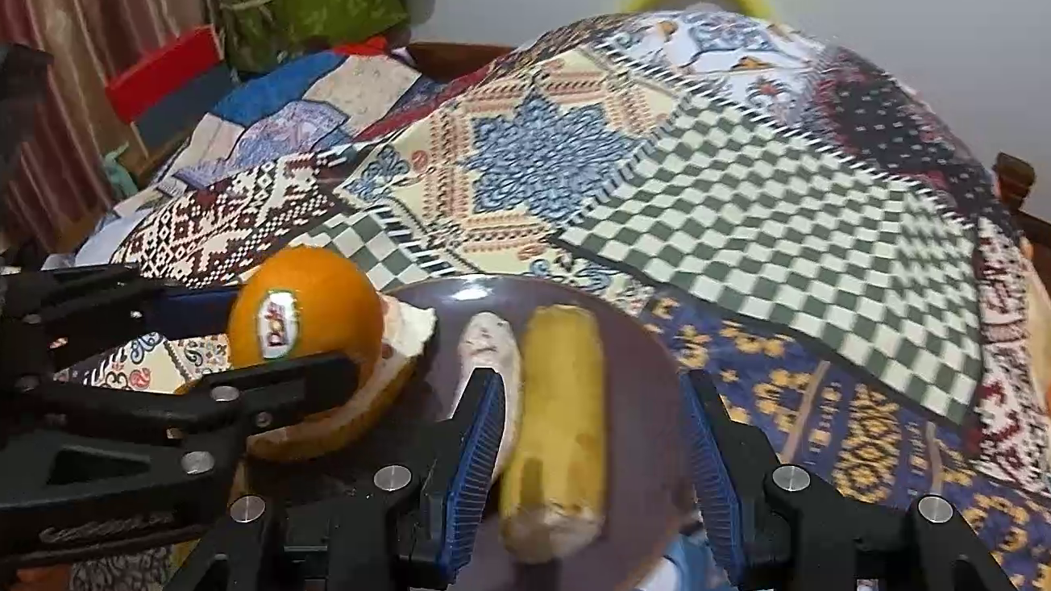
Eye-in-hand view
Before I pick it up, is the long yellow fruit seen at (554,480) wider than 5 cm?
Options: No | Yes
No
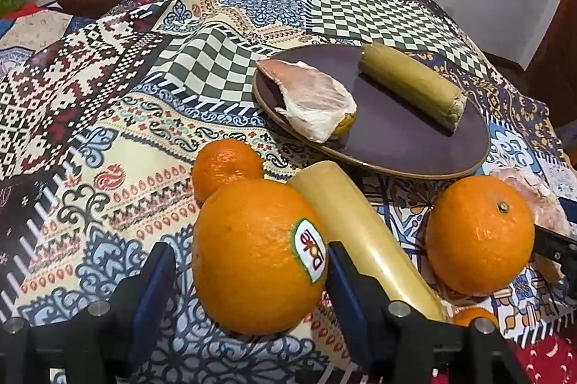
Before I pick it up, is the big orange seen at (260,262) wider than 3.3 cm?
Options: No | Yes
Yes
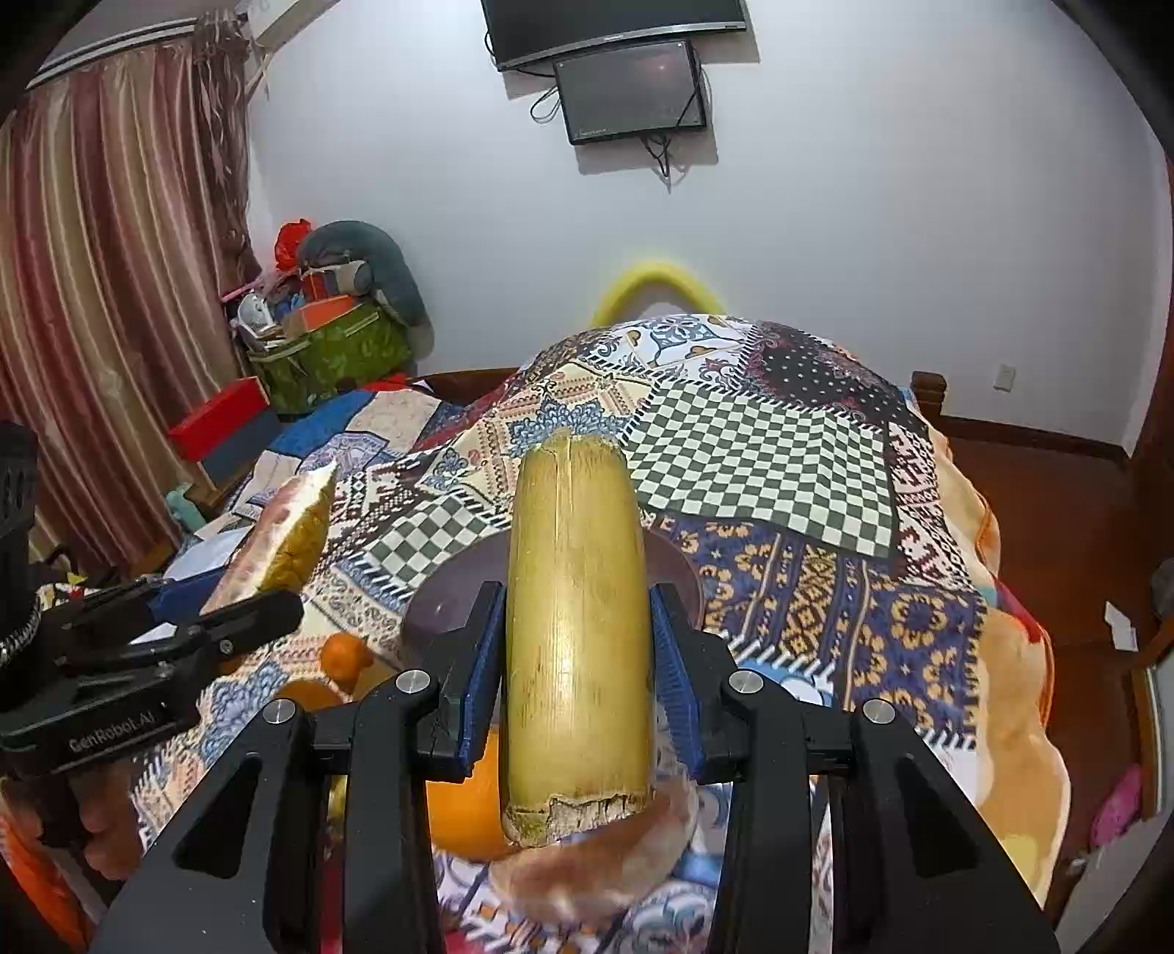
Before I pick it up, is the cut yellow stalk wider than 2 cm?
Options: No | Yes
Yes
